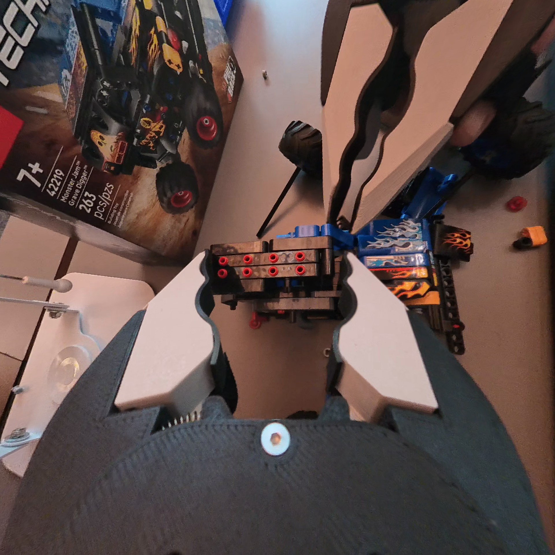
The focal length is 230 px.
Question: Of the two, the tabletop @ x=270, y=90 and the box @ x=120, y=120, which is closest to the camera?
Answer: The nearer one is the box.

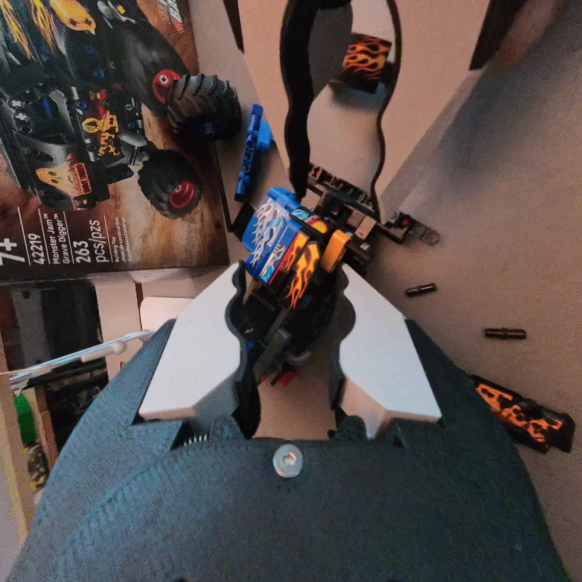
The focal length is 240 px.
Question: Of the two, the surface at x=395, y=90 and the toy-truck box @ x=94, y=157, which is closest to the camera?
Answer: The nearer one is the surface at x=395, y=90.

